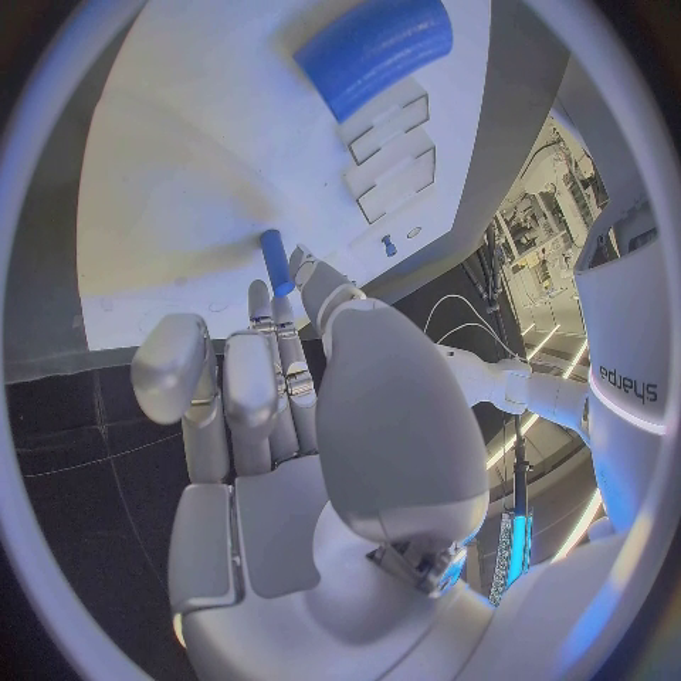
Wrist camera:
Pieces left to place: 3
Query: Check the photo: how much farther is point (243,264) than point (365,199)? [cm] A rough figure will do.
Result: The camera's distance to point (243,264) is greater than its distance to point (365,199) by 3 cm.
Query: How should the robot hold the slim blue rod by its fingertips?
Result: Pinch it gently but firmly between the thumb and fingertips so it doesn't roll or slip.
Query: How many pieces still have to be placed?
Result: 3 pieces
Query: Which is closer to the camera if you compare the peg at (274,263) and the point at (186,170)?
Result: Comparing the peg at (274,263) and the point at (186,170), the smaller distance from the camera belongs to the point at (186,170).
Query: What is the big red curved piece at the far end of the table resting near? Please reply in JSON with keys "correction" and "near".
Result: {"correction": "the big curved piece is blue, not red", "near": "white box-like pieces"}
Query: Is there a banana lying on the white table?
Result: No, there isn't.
